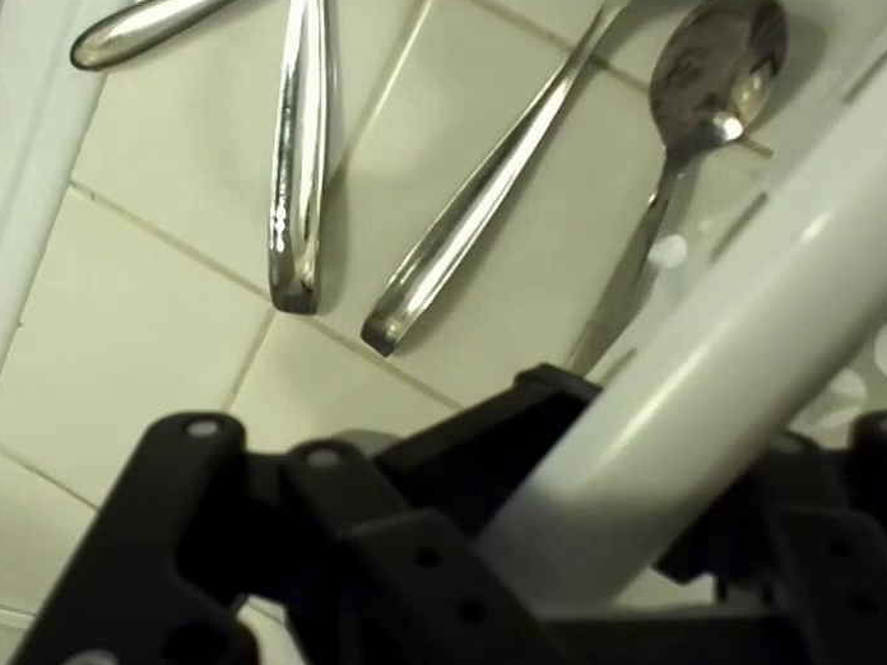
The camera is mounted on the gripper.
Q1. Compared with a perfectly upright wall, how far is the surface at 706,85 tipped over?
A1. roughly 67 degrees

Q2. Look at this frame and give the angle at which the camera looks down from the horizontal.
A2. roughly 66 degrees

